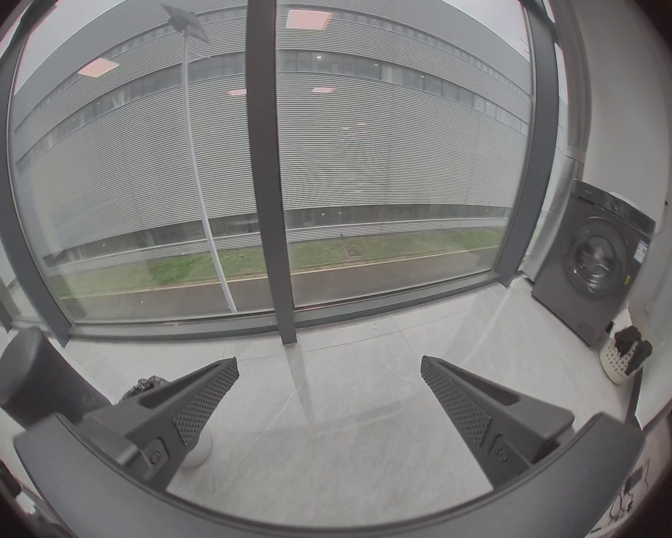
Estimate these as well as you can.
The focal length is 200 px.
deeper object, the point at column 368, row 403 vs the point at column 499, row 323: The point at column 499, row 323
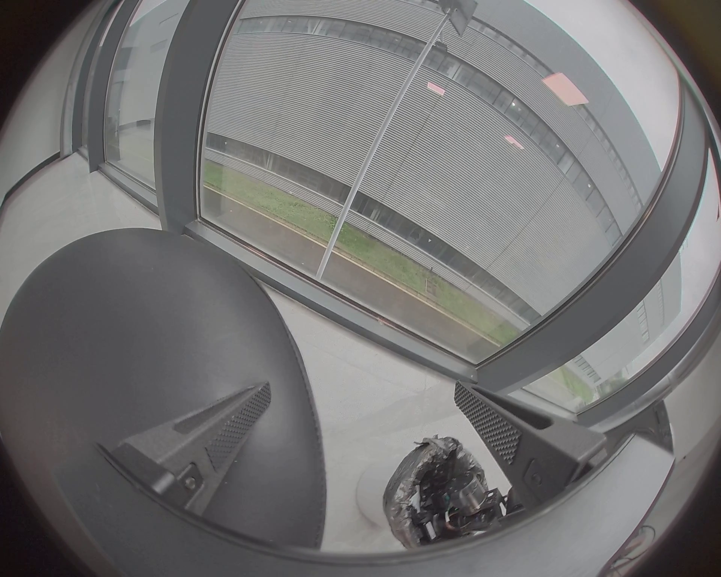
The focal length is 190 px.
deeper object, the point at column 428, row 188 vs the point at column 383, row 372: The point at column 383, row 372
